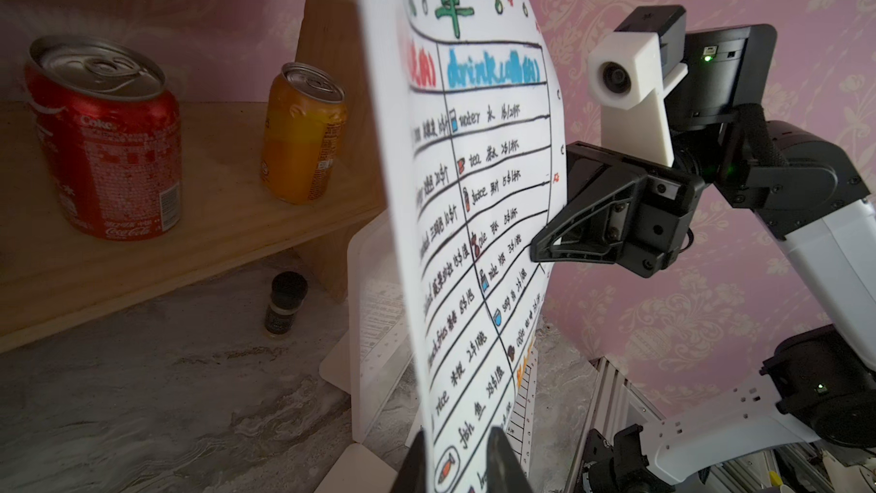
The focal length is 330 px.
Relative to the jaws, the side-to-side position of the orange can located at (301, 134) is 5.6 inches left.
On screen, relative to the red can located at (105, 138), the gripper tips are lower.
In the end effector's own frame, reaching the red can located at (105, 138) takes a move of 7.9 inches left, 2.4 inches up and 5.2 inches forward.
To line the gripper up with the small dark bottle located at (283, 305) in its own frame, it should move 8.9 inches left and 5.9 inches down.
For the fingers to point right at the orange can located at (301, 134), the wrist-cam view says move up.
